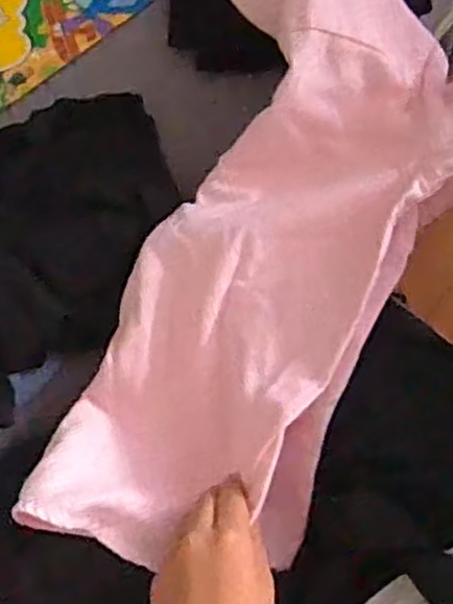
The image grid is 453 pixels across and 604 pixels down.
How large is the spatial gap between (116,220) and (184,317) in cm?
8.5

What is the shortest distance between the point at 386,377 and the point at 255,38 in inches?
10.41

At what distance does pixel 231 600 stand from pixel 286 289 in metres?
0.177

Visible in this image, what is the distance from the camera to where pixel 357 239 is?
0.444 meters

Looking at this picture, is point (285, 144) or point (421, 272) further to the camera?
point (421, 272)

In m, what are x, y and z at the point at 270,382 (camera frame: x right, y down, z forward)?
(0.027, 0.047, 0.438)

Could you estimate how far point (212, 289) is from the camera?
1.543 feet

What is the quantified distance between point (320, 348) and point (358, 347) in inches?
0.87

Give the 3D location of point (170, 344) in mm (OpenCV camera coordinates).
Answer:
(-35, 27, 476)

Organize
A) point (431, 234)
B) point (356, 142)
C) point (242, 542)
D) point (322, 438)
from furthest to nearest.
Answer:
point (431, 234) > point (356, 142) > point (322, 438) > point (242, 542)

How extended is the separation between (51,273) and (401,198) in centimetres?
23.1

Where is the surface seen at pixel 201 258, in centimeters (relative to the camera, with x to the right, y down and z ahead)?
(-1.6, -2.9, 47.3)

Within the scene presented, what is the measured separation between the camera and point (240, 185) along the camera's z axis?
0.504m

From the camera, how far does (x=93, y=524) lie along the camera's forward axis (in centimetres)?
44.4

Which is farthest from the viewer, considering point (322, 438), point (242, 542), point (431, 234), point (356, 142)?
point (431, 234)

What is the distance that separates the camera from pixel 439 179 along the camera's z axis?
43.1cm

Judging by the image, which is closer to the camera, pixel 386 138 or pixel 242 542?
pixel 242 542

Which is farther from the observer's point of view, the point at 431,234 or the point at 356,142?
the point at 431,234

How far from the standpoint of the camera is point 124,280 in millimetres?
498

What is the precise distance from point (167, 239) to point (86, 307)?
0.232 ft

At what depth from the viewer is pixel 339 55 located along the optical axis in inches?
18.43

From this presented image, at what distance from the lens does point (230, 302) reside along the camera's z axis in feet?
1.530

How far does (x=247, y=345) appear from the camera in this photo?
1.491 ft
